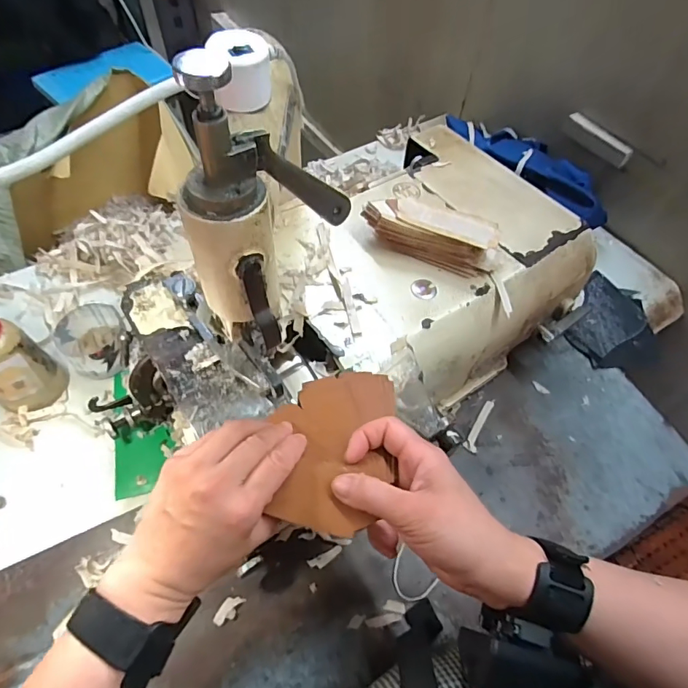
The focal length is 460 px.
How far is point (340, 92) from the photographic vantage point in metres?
1.020

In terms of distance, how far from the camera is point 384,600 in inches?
16.37

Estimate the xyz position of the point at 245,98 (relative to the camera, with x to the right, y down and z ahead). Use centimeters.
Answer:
(-6.5, -16.2, 30.5)

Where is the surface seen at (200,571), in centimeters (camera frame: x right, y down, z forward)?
(-8.4, 13.3, 27.1)

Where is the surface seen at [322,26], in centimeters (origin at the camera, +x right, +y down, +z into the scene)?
(-4.5, -66.2, 96.2)

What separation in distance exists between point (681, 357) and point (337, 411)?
564 millimetres

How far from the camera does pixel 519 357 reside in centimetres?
55.8

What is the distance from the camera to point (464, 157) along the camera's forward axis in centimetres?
54.9

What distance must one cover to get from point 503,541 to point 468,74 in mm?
744

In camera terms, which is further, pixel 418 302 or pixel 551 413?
pixel 551 413

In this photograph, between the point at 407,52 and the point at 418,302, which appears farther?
the point at 407,52

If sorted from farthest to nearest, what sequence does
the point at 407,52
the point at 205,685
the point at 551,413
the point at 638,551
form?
the point at 407,52 > the point at 638,551 > the point at 551,413 > the point at 205,685

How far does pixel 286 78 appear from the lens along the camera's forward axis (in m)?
0.354

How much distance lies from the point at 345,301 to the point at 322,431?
0.417 ft

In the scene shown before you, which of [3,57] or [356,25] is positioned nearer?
[356,25]

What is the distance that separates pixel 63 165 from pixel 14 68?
625 millimetres

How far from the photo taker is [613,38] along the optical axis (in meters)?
0.549

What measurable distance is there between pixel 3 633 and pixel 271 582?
0.219 metres

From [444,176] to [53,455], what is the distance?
1.696 feet

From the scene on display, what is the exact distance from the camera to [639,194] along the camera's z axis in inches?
23.89

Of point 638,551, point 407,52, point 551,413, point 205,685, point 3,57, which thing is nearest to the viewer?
point 205,685

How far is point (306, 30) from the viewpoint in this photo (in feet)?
3.289

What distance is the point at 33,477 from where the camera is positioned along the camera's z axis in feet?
1.496
